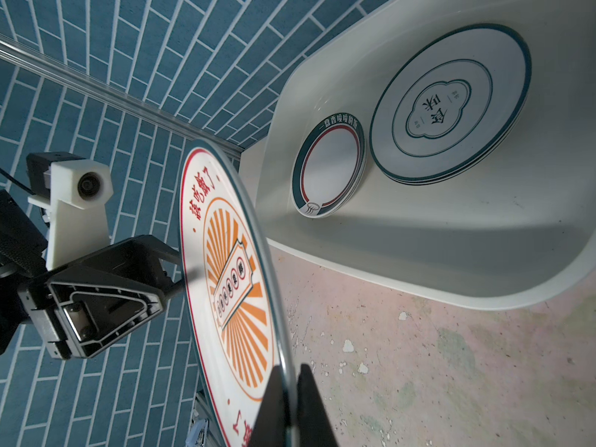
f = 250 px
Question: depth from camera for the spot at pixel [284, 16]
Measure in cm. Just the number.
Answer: 43.0

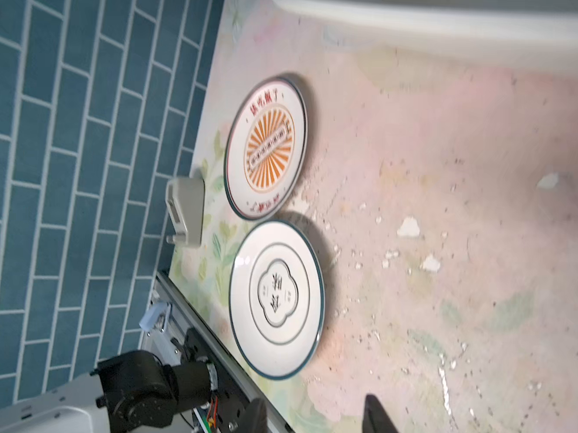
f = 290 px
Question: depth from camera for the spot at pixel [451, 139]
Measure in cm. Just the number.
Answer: 23.9

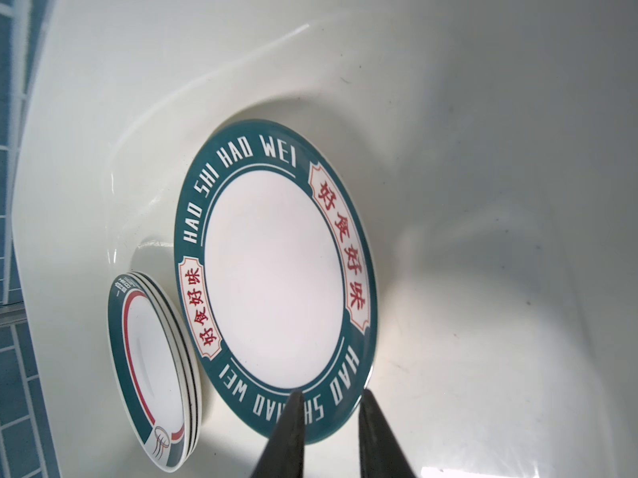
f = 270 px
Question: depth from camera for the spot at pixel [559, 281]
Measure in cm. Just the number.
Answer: 8.9

